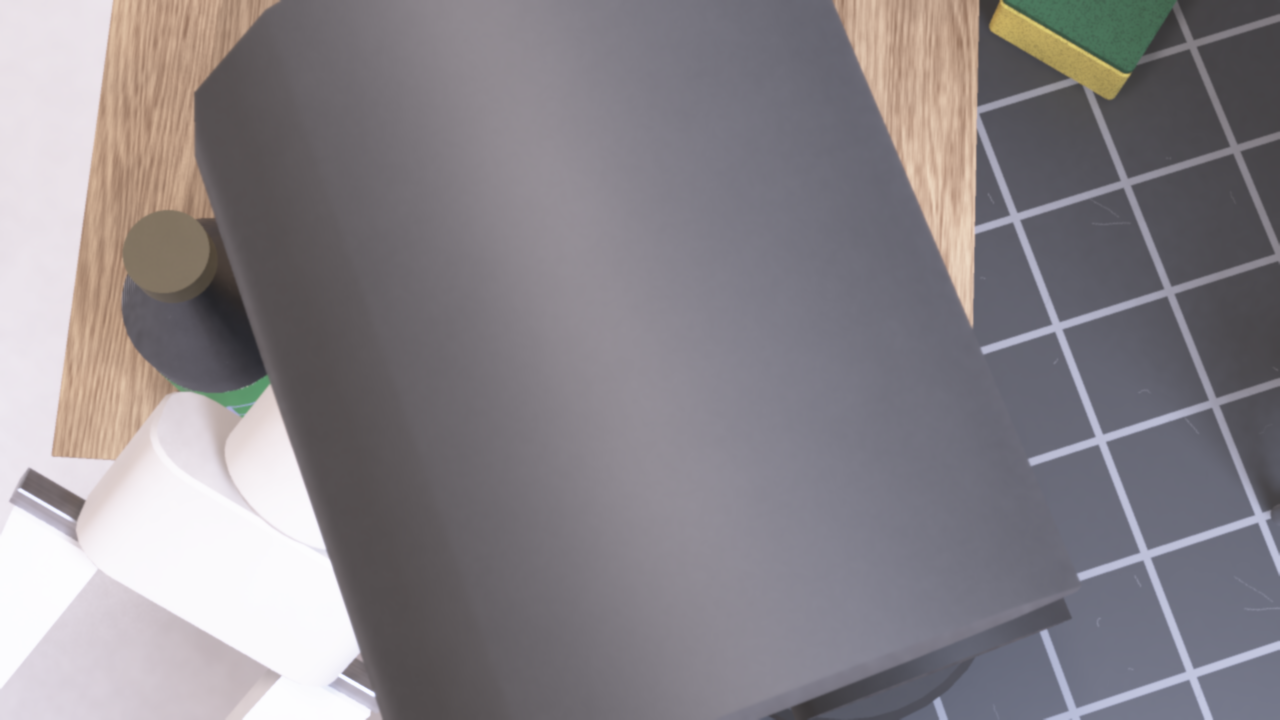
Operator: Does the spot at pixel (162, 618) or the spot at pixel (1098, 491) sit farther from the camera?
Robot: spot at pixel (162, 618)
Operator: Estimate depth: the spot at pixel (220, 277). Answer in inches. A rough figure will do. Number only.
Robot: 26
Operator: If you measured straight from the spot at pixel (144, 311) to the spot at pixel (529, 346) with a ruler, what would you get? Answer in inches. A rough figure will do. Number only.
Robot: 18
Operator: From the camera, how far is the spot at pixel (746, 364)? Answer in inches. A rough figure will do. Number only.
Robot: 9
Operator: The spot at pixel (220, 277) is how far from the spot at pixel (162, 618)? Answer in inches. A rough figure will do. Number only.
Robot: 39
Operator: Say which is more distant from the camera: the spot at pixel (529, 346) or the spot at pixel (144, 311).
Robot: spot at pixel (144, 311)
